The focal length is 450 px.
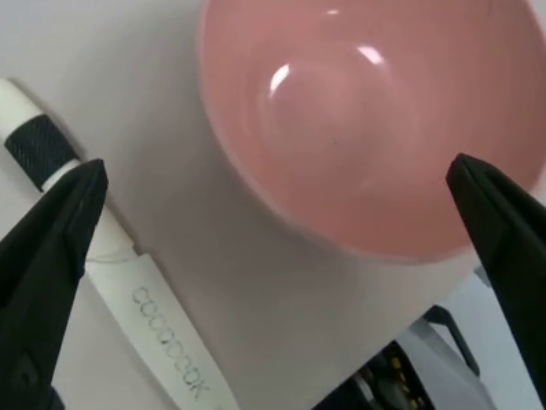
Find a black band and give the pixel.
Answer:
(37, 150)

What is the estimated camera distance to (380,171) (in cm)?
23.5

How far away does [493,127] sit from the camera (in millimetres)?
205

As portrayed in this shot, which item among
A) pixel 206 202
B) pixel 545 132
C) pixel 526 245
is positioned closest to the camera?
pixel 526 245

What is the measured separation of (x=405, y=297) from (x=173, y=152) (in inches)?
5.73

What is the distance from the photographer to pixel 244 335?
222mm

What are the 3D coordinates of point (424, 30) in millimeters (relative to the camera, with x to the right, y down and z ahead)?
(75, -86, 224)

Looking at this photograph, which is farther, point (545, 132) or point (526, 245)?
point (545, 132)

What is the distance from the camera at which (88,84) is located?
224 millimetres

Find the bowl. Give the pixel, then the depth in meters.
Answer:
[378,85], 0.248 meters

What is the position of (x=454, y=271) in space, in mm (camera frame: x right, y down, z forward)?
(100, 37, 254)

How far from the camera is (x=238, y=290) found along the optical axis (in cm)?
22.5

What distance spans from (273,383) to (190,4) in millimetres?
205

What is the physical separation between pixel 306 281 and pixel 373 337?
1.83 inches

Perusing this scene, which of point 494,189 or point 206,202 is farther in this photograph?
point 206,202

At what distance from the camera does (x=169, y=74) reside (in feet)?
0.770

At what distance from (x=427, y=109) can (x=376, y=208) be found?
6.1 cm

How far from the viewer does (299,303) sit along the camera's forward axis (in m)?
0.231

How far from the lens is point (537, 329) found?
95 mm
